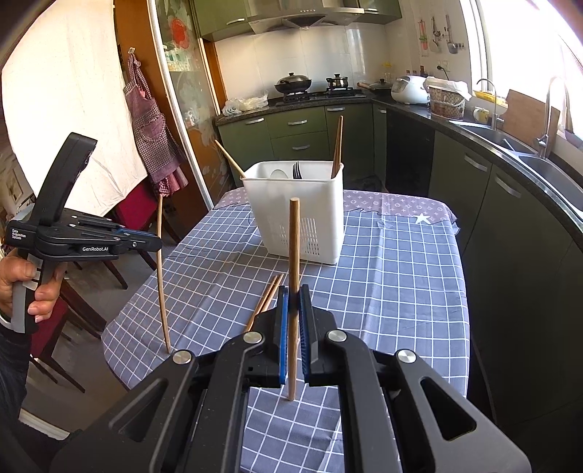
Q: Identify whichever of the point at (215,106) and the point at (248,431) lies farther from the camera.
A: point at (215,106)
Q: How far is the point at (350,110) from me, looking through this camera? Use m. Digits only.
A: 1.532
Q: For this image, determine the depth of the point at (254,263). Use m. Digits only.
A: 0.403
Q: Distance between the point at (454,101) and the point at (244,383) please
Use m. Digits only.
A: 1.293
Q: Depth of the point at (454,101) from the viewer? Use m. Digits only.
A: 0.723
Q: How far from the camera would you say the point at (147,214) is? Use m. Digits only.
A: 1.314
Q: I'd like the distance from the camera to the point at (244,383). Use m. Digits only.
A: 0.062
